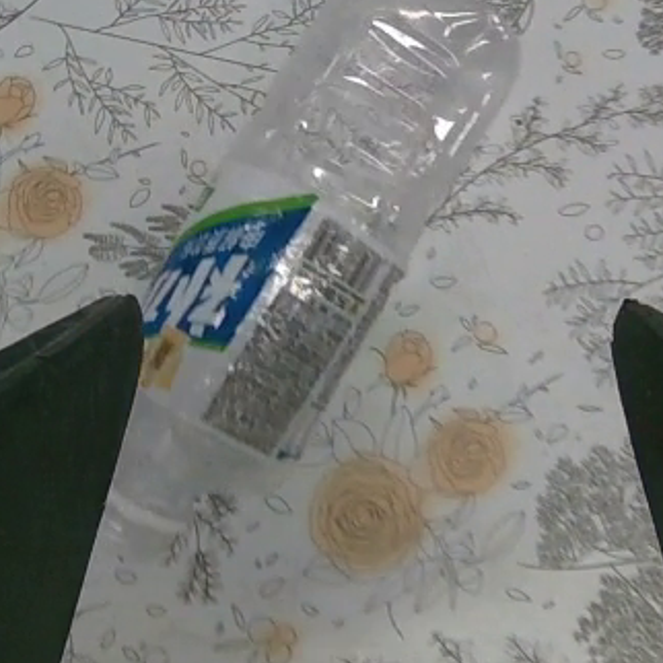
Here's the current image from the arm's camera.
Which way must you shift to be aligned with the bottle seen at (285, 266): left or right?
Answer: For the bottle seen at (285, 266), it's left.
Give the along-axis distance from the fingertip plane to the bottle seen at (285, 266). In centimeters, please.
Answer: Around 5.3 cm to go.
